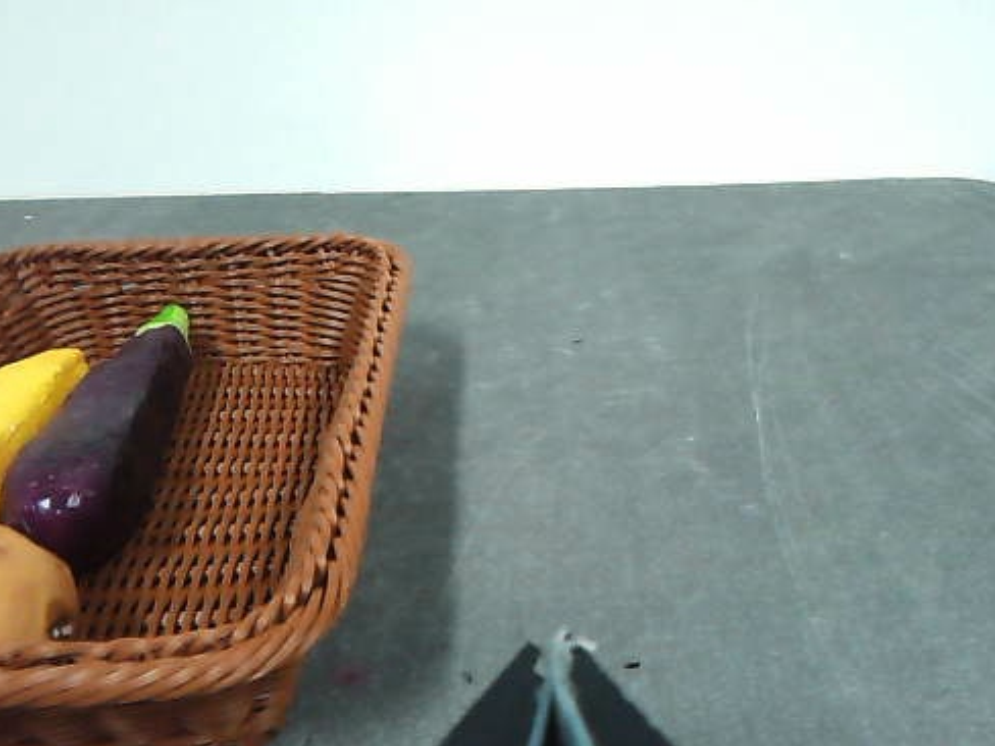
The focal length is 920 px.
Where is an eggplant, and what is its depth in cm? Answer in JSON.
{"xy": [78, 488], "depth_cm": 28.6}
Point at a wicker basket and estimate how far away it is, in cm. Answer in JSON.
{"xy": [94, 702], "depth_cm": 21.3}
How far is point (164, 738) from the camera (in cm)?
24.8
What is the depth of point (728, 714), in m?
0.28
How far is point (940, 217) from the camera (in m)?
0.67
